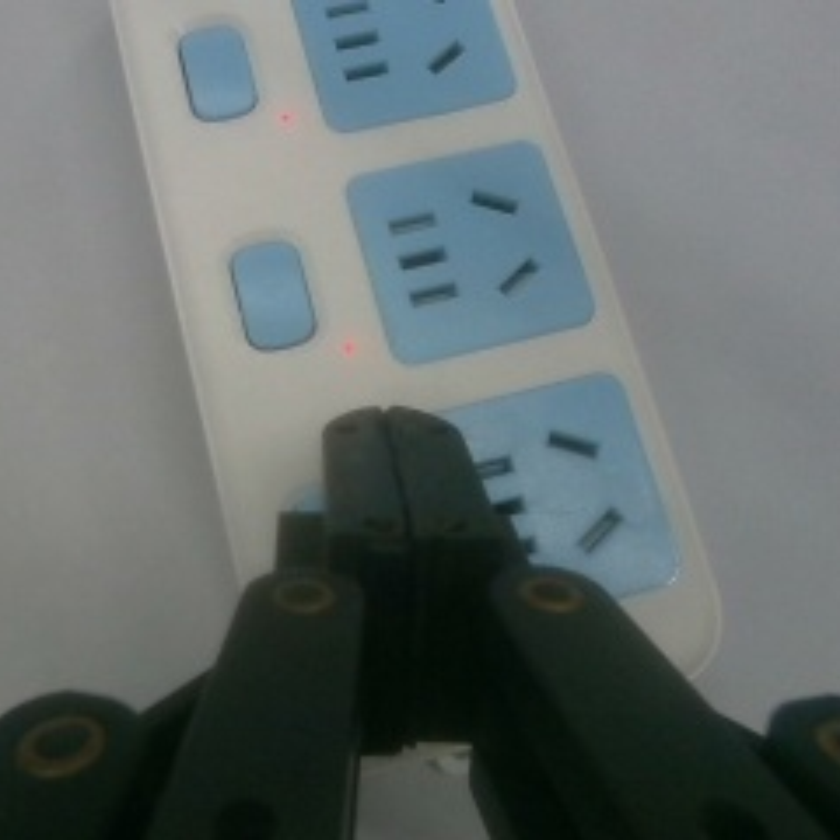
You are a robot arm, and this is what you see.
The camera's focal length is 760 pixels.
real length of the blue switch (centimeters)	2
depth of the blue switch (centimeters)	12
